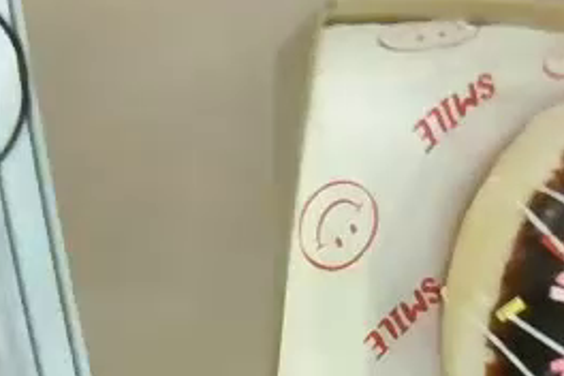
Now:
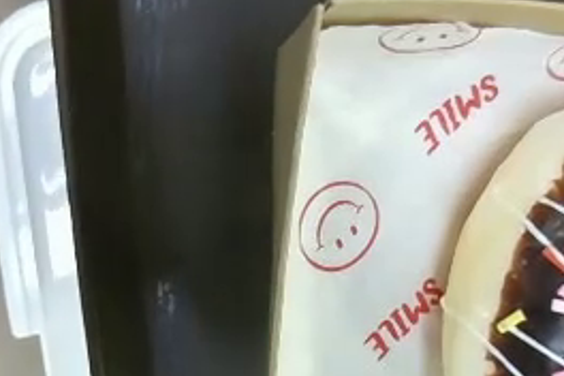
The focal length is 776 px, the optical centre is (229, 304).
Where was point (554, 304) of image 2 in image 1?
moved
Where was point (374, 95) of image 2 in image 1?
moved
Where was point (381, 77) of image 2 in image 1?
moved
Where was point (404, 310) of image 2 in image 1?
moved
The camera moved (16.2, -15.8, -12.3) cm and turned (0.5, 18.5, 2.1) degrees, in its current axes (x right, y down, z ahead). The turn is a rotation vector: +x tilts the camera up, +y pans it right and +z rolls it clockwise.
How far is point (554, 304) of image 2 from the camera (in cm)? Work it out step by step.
Same point in image 1: it moved, so can't triangulate
Depth by eye ≈ 15.0 cm
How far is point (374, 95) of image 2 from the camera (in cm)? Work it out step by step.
Same point in image 1: it moved, so can't triangulate
Depth by eye ≈ 15.6 cm
